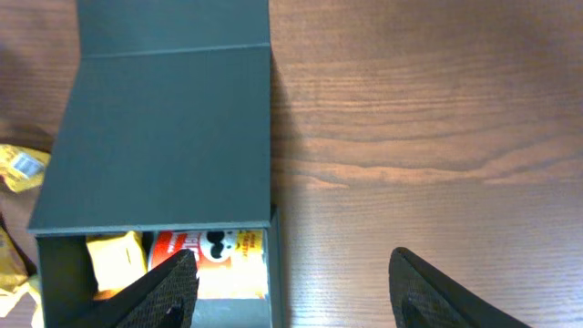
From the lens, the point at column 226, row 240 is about 253mm away.
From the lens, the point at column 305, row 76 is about 302mm away.
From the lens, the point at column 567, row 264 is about 304mm away.
